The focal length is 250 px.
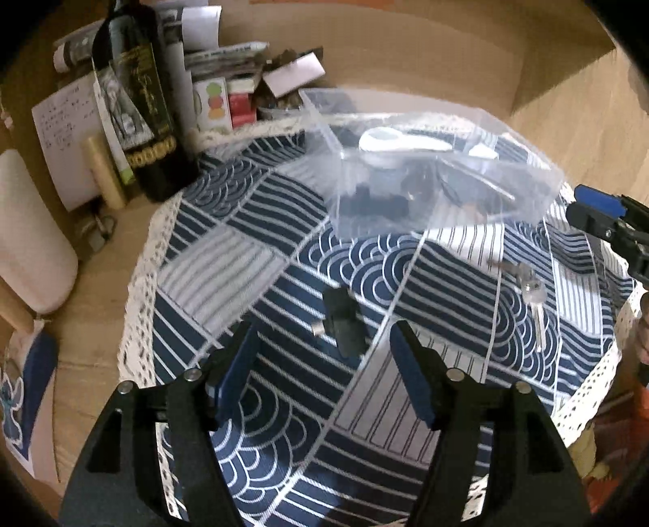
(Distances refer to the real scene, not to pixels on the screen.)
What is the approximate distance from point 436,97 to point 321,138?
36.5 centimetres

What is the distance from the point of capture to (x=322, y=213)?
7.64 inches

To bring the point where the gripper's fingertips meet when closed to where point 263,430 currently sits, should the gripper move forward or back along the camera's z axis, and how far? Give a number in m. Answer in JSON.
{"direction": "back", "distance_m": 0.032}

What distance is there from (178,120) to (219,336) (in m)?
0.227

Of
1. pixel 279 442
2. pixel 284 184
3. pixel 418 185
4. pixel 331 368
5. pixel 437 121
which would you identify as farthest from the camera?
pixel 437 121

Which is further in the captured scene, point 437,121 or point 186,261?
point 437,121

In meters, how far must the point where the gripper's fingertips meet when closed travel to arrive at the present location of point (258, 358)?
0.039

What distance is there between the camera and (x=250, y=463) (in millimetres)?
86

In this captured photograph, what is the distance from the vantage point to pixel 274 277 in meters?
0.157

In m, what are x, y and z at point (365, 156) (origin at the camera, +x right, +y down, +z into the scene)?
(0.021, -0.055, 0.121)

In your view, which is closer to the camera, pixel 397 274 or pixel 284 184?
pixel 397 274

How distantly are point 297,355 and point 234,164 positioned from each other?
0.199m

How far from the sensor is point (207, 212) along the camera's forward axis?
0.196 meters

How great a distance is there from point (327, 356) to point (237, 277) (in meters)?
0.076

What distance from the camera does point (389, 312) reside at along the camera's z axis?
0.146 meters

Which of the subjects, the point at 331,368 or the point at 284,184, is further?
the point at 284,184

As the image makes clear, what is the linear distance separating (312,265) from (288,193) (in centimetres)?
7.8

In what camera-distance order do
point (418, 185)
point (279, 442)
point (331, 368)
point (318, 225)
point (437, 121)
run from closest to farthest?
point (279, 442), point (331, 368), point (418, 185), point (318, 225), point (437, 121)

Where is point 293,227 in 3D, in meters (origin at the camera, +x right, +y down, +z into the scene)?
(-0.023, -0.026, 0.184)

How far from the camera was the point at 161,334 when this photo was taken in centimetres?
12.4

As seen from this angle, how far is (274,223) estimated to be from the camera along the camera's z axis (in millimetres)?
186

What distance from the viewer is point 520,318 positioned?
141 mm

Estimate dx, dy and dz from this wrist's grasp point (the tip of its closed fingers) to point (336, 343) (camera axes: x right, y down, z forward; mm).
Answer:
(7, 10, 2)

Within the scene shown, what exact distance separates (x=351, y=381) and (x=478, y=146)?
0.296 m

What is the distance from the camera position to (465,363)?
0.124 m

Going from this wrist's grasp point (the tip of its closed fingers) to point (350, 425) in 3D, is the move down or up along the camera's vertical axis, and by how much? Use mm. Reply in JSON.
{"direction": "down", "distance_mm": 46}

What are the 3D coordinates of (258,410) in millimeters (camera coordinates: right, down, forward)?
(-32, 74, 104)
